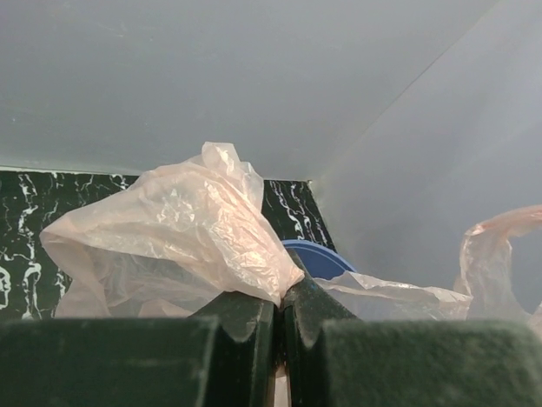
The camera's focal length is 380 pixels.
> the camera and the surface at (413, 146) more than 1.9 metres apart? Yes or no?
No
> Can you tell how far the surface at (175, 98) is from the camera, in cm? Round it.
66 centimetres
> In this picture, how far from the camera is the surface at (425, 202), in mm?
827 millimetres
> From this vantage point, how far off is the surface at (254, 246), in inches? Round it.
4 inches
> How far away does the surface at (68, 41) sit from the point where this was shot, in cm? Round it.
51 centimetres
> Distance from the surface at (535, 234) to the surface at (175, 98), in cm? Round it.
69 centimetres
